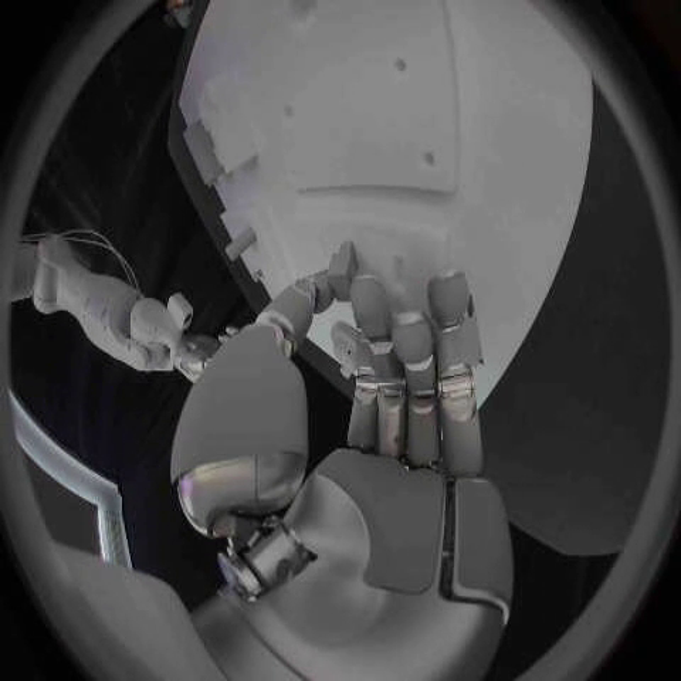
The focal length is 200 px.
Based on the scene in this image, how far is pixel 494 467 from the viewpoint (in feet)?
0.60

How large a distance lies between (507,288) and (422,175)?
0.06 m

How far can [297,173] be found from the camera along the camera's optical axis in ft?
0.36

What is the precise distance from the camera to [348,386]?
39.4 cm

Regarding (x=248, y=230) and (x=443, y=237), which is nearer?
(x=443, y=237)

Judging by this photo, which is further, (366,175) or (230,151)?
(230,151)

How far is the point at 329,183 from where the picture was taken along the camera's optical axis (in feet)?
0.33

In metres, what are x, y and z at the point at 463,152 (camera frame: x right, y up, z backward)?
(0.048, 0.062, -0.054)

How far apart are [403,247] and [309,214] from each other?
7.5 cm

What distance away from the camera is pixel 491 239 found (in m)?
0.07

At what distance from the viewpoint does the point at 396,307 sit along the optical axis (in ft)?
0.42

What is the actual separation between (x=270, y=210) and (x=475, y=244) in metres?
0.18

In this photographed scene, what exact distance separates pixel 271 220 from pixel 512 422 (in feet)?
0.92

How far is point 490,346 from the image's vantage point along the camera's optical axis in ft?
0.33

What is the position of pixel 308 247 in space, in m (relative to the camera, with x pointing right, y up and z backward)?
(-0.031, 0.069, -0.163)

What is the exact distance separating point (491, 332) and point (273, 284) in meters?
0.27

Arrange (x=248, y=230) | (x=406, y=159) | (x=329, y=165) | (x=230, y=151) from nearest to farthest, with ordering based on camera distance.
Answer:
(x=406, y=159) < (x=329, y=165) < (x=230, y=151) < (x=248, y=230)

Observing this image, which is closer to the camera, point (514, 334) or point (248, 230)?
point (514, 334)

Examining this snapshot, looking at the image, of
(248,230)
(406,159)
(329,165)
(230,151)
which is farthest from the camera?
(248,230)

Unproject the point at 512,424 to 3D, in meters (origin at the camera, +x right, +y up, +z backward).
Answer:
(0.151, -0.058, -0.128)

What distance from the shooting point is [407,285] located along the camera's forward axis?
110 mm

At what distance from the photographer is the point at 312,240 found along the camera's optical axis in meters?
0.15

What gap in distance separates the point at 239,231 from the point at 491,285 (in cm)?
28.8
